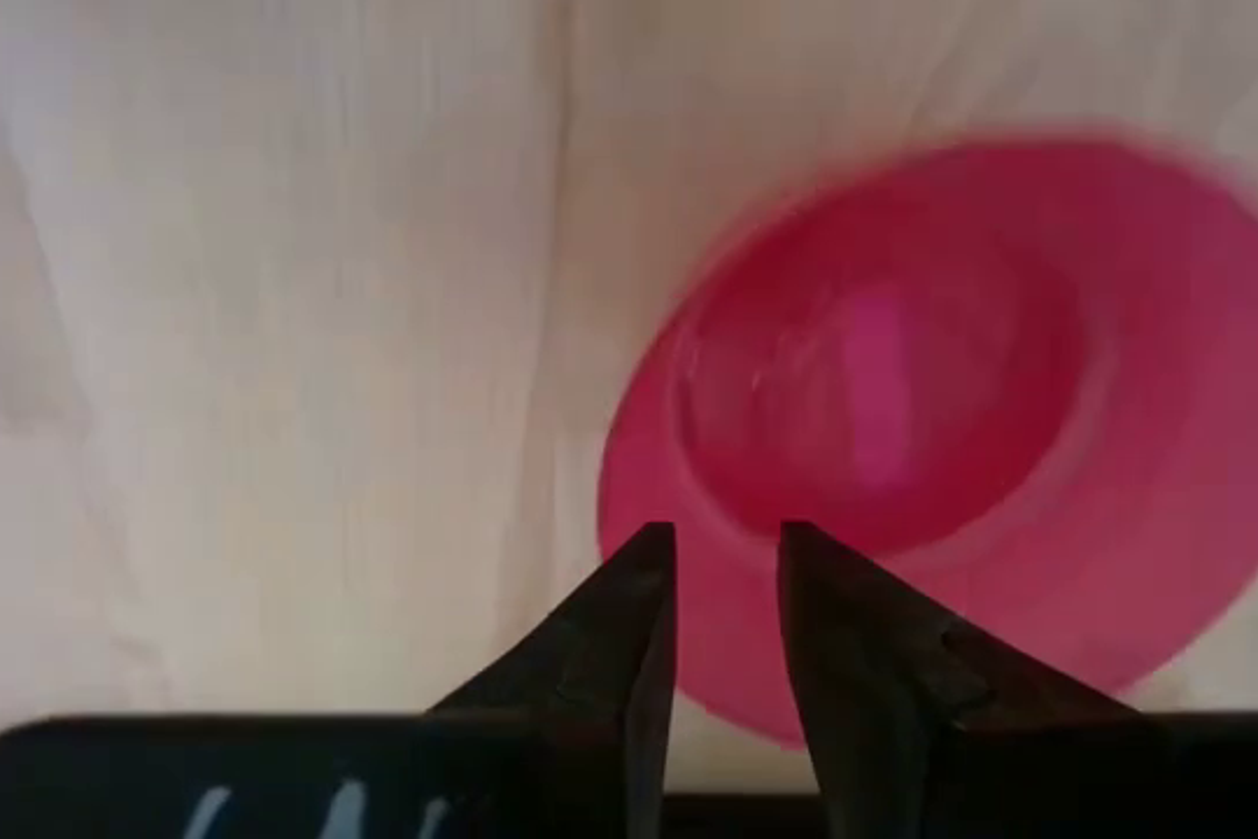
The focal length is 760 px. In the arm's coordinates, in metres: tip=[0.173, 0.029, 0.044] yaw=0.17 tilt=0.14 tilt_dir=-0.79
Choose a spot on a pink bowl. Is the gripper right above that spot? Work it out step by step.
Pink bowl: pixel (974, 443)
Where the gripper would land: (702, 399)
Error right in the picture: about 0.063 m
Error up in the picture: about -0.014 m
Picture right, in the arm's axes = (cos(yaw), sin(yaw)) = (cos(0.17), sin(0.17)) = (0.986, 0.169)
Picture up, in the arm's axes = (-sin(yaw), cos(yaw)) = (-0.169, 0.986)
Move = error right * picture right + error up * picture up = 0.063 * (0.986, 0.169) + (-0.014) * (-0.169, 0.986) = (0.064, -0.003) m
Goal = tip + move = (0.173, 0.029) + (0.064, -0.003) = (0.237, 0.026) m
Distance to move = sqrt(0.064^2 + (-0.003)^2) = 0.064 m
Lined up (within 0.02 m)? 0.064 >= 0.02, so no
